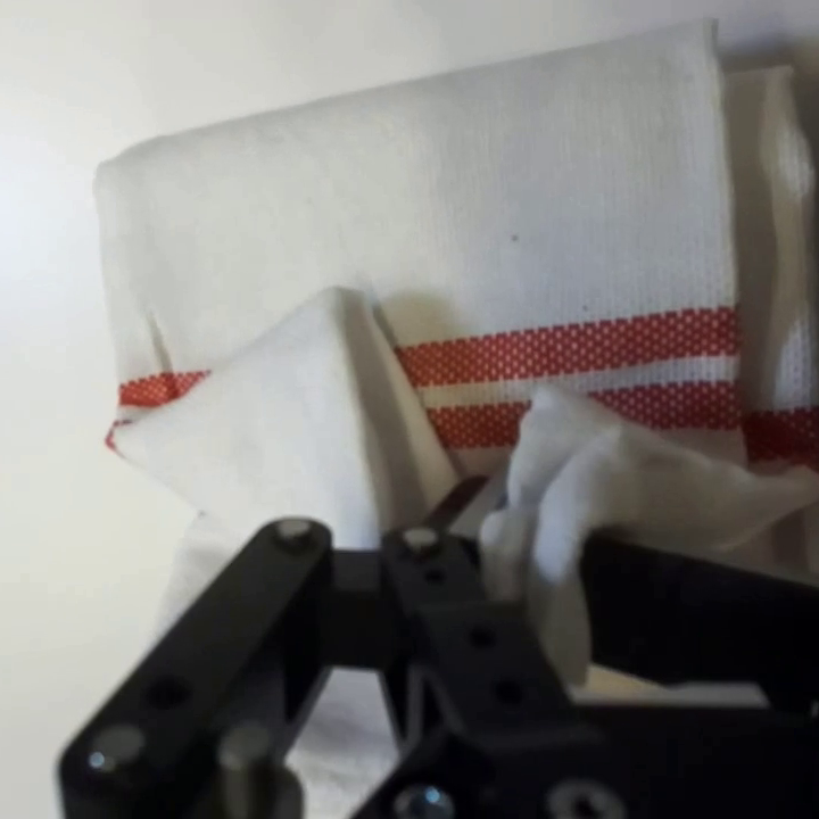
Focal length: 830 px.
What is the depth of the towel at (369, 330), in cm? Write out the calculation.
True size ≈ 16.4 cm
Edges: (122, 383), (808, 237)
Size in the image = √((808 − 122)² + (383 − 237)²) = 701 px
Depth = focal length × true size ÷ size in the image = 830 × 16.4 ÷ 701 = 19.4 cm
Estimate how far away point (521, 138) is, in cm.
17.3
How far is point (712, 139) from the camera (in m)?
0.162
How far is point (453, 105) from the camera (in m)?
0.177
